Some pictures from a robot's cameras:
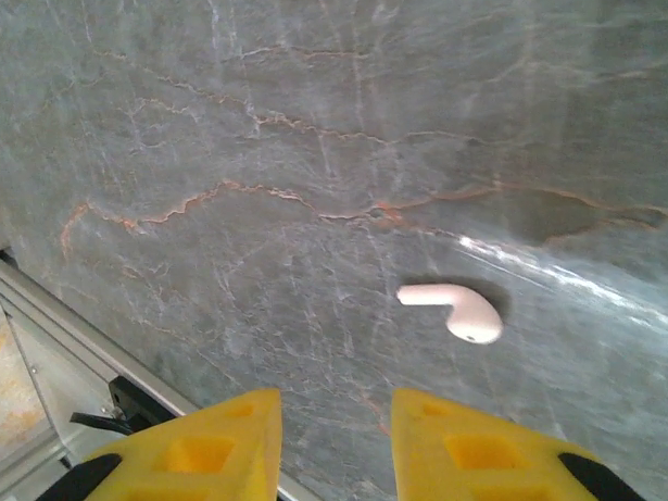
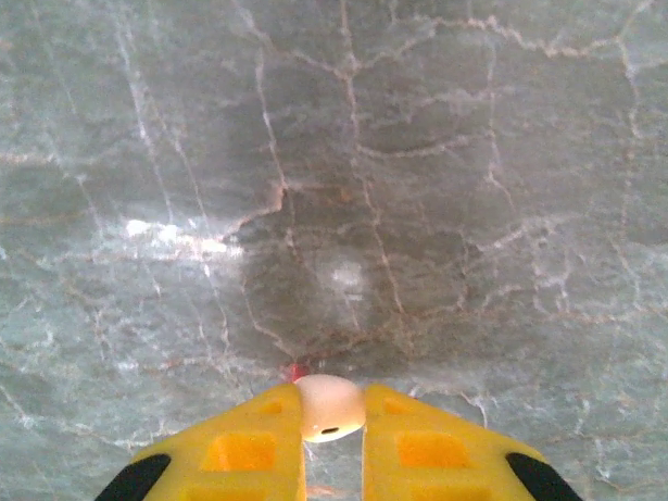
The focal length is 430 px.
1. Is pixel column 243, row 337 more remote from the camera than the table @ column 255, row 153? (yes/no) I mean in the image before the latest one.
Yes.
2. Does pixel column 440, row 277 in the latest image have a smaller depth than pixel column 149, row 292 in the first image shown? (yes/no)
Yes.
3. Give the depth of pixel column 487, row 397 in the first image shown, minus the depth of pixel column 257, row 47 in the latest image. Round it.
8 cm.
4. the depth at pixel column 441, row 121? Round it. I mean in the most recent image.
Around 7 cm.
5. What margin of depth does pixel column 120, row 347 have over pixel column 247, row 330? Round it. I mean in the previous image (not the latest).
Around 12 cm.
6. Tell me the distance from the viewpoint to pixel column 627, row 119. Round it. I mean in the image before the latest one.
Around 9 cm.
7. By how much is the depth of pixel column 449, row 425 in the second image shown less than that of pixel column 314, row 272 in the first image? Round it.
9 cm.
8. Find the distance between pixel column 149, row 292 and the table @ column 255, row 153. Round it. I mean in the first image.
Around 14 cm.
